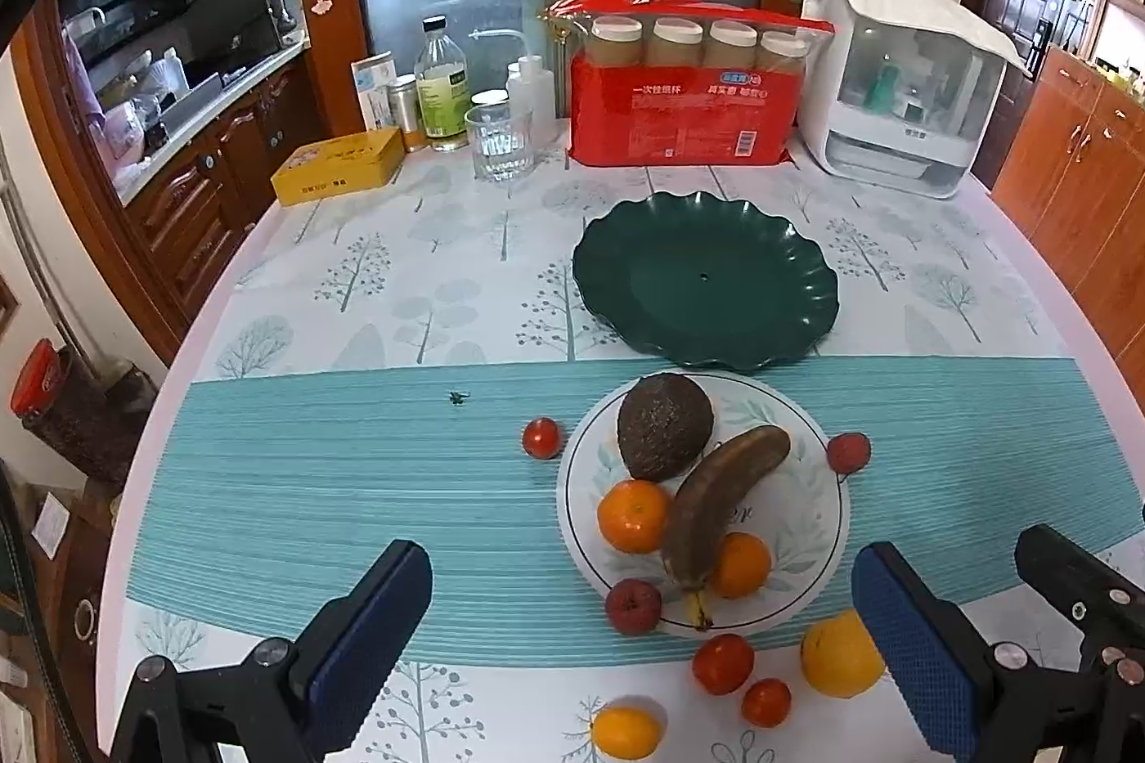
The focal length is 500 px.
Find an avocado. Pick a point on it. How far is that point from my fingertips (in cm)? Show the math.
Where the fingertips would meet: pixel (634, 534), depth ≈ 13.1 cm
Avocado: pixel (664, 427), depth ≈ 30.7 cm
Ahead = object depth - fingertip depth = 30.7 - 13.1 = 17.6 cm
Right of the fingertips ≈ 1.8 cm
Down from the fingertips ≈ -2.0 cm
Total distance = √(ahead² + right² + down²) = √(17.6² + 1.8² + (-2.0)²) = 17.8 cm
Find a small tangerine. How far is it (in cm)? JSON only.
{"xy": [627, 733], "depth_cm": 21.9}
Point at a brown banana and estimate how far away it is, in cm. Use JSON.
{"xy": [725, 496], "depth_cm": 28.3}
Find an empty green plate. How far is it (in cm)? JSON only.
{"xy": [705, 284], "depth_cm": 44.8}
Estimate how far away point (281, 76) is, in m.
1.286
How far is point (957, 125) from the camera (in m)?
0.508
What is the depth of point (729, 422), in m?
0.370
